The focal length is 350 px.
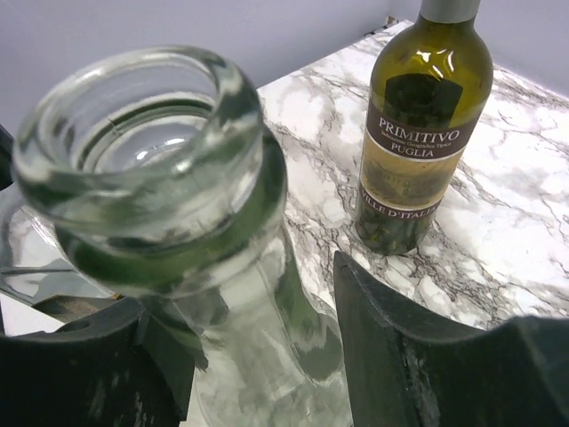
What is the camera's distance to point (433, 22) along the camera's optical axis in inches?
7.27

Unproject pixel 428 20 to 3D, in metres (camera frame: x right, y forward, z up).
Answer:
(0.076, 0.186, 0.106)

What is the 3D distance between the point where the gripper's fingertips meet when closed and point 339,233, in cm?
23.3

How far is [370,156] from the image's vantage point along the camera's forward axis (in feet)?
0.857

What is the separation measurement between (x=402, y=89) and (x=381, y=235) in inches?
5.87

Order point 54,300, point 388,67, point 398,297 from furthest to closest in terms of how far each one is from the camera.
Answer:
1. point 388,67
2. point 54,300
3. point 398,297

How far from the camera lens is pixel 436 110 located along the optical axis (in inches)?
8.05

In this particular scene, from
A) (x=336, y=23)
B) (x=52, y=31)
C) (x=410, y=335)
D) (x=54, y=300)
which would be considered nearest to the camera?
(x=410, y=335)

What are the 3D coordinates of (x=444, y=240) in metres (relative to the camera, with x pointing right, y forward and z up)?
(0.162, 0.358, -0.025)

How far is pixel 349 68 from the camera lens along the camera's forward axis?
53.8 cm

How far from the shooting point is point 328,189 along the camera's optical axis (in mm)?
408

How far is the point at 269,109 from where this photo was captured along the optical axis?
0.499 metres

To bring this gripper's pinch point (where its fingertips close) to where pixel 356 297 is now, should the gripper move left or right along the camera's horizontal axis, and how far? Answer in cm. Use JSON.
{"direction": "right", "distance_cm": 2.5}

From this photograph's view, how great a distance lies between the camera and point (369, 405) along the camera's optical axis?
0.086 meters

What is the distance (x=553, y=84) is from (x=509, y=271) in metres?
0.315

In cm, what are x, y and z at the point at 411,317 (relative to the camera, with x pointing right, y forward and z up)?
(2.8, 7.9, -2.3)

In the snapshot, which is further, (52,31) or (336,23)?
(336,23)

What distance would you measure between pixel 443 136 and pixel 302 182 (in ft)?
0.710

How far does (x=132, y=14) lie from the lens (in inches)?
16.16

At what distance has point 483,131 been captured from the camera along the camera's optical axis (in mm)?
440

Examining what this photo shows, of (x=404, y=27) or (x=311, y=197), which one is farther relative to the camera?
(x=404, y=27)

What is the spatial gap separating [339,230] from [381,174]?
0.410 feet

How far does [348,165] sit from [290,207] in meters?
0.092

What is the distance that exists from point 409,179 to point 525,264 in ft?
0.601

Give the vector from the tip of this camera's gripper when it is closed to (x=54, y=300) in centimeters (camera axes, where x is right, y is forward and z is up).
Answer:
(-11.7, 3.3, -2.5)

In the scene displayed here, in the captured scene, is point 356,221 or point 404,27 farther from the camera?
point 404,27

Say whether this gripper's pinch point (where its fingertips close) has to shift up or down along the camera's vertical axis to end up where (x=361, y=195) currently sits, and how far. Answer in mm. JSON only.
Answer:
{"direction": "up", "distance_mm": 38}
